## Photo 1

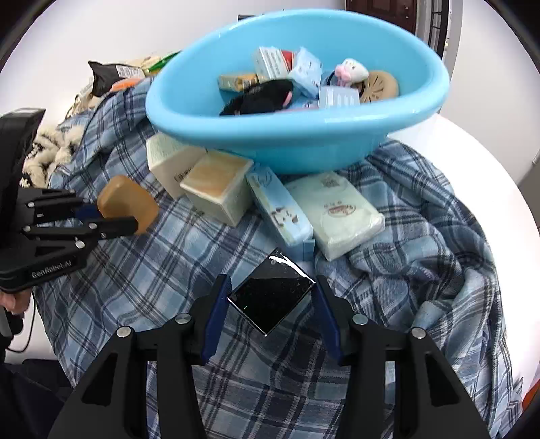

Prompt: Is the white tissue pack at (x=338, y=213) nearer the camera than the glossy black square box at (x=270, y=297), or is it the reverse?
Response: The glossy black square box is closest.

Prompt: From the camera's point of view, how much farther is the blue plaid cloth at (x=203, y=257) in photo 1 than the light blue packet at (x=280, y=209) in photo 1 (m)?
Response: Close to 0.029 m.

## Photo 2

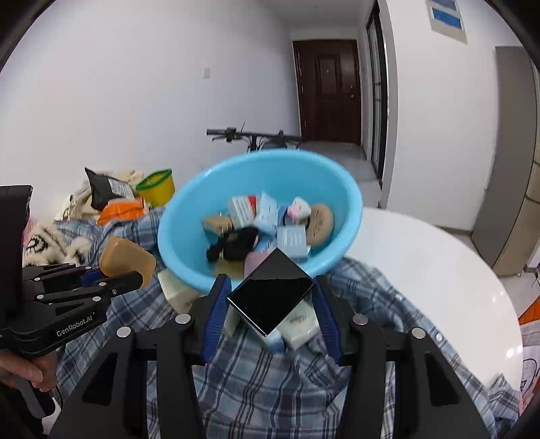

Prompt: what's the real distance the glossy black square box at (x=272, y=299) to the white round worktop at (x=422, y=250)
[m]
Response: Somewhere around 0.391 m.

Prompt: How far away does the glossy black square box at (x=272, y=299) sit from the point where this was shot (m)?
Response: Its depth is about 0.111 m.

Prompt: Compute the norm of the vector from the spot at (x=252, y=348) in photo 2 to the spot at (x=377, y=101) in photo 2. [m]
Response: 2.897 m

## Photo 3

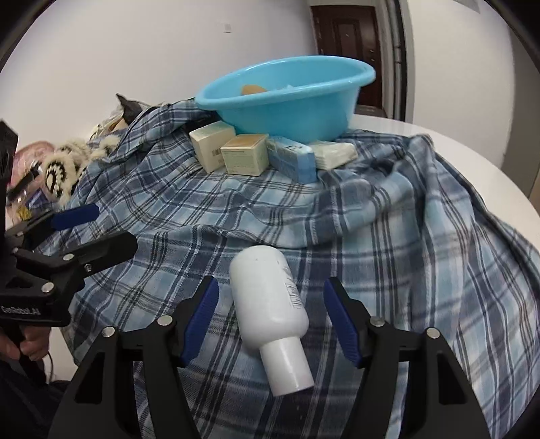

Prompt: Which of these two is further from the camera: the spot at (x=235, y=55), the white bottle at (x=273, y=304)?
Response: The spot at (x=235, y=55), it's more distant.

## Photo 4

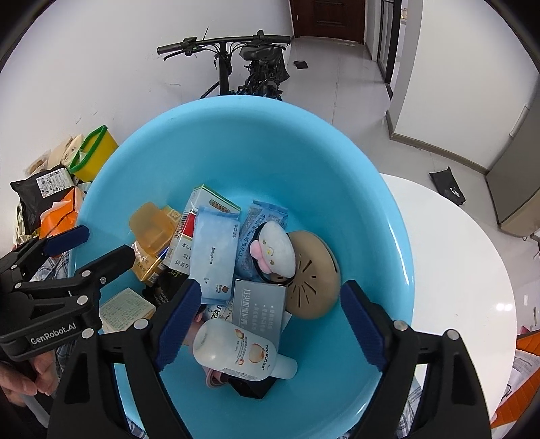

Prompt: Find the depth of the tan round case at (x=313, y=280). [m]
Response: The tan round case at (x=313, y=280) sits about 0.158 m away.

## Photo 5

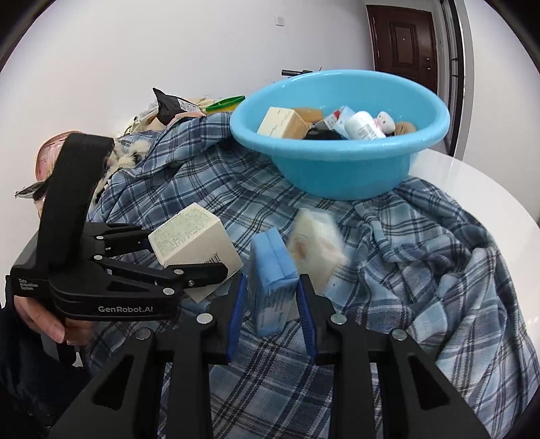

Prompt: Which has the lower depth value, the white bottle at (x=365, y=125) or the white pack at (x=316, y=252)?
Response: The nearer one is the white pack.

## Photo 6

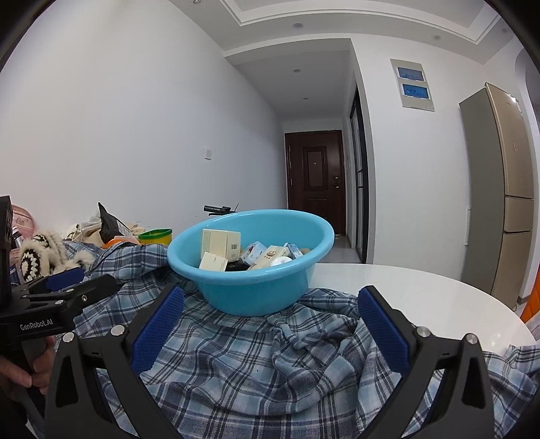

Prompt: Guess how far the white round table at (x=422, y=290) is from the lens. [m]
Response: About 0.344 m from the camera.

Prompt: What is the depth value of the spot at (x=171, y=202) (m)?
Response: Around 1.141 m.

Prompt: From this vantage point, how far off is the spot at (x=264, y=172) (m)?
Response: Approximately 2.838 m.

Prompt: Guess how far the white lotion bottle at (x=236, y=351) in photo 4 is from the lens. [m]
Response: I'd say 0.120 m.

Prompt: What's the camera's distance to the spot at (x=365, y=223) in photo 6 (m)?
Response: Roughly 2.465 m.

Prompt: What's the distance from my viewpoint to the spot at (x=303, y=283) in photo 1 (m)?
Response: Close to 0.111 m.

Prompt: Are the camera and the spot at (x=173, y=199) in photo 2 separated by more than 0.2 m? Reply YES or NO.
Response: YES

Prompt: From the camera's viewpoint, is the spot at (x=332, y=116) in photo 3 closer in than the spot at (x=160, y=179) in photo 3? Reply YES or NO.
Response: YES

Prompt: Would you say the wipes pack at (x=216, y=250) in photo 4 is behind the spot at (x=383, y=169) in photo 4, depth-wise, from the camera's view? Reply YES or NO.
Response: NO

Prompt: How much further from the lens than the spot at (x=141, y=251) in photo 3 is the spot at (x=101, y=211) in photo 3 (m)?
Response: Roughly 0.069 m.

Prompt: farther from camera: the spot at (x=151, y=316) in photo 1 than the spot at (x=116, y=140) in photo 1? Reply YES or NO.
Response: NO

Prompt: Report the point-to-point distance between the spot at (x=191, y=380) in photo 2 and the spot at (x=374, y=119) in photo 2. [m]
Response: Best guess: 3.269 m.

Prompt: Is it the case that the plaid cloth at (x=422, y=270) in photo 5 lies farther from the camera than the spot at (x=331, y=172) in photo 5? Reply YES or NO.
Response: NO

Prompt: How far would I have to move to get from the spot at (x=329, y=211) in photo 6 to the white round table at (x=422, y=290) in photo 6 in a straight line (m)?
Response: Straight line: 3.921 m.

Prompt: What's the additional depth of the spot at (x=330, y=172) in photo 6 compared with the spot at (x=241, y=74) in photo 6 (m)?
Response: Roughly 2.024 m farther from the camera.

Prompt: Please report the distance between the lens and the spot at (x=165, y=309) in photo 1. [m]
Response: Close to 0.160 m.

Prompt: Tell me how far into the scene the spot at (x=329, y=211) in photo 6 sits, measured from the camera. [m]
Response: The spot at (x=329, y=211) in photo 6 sits about 4.135 m away.

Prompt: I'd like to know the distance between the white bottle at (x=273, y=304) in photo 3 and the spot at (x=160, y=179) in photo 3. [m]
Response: approx 0.293 m

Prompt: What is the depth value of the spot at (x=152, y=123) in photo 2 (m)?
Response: About 0.815 m from the camera.

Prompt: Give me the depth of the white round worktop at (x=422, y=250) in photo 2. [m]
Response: Around 0.342 m.

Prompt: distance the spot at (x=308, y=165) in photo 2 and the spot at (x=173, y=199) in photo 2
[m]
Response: Estimated: 0.247 m.

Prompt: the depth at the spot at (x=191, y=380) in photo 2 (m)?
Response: It's about 0.049 m away.

